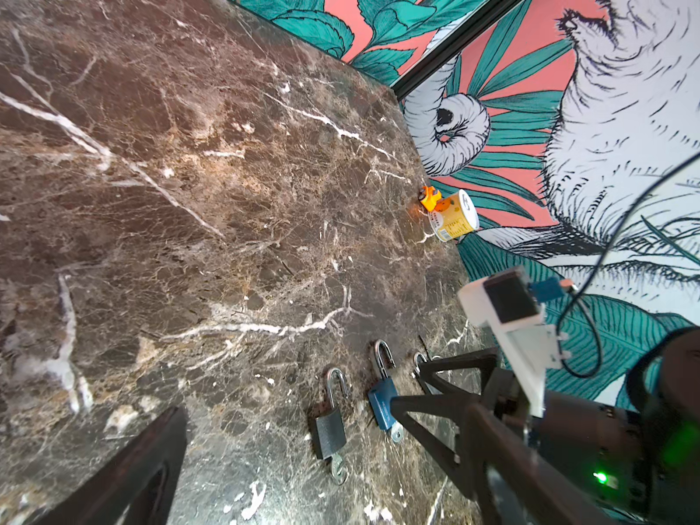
How far is the green light located at (600, 477) from where the picture was taken (centimetres)? -> 19.8 cm
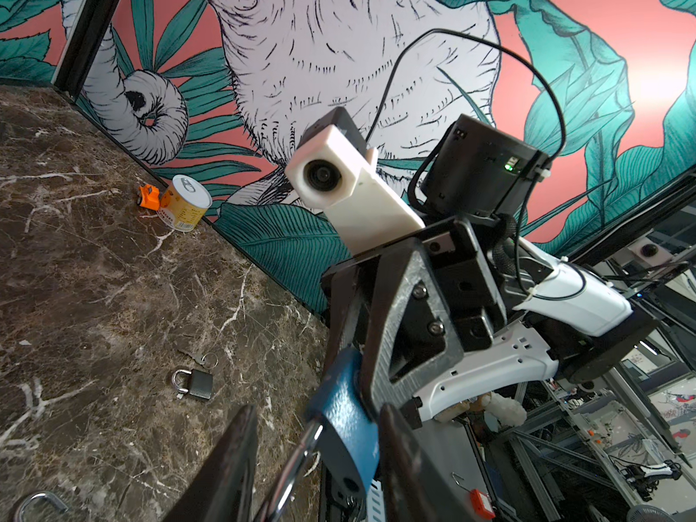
How far is the surface at (145, 202) from where the picture was taken (centimetres)? -> 45.7 cm
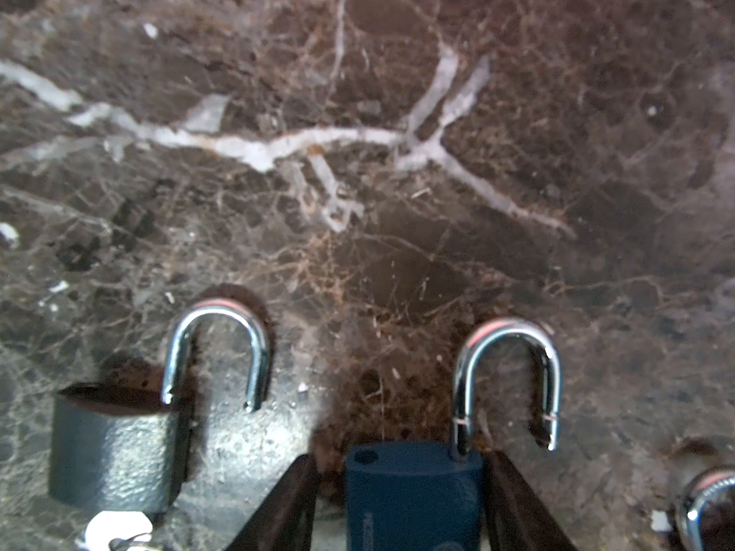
How far is the key located at (115, 535) from where the picture was taken (centimetres)? -> 9.8 cm
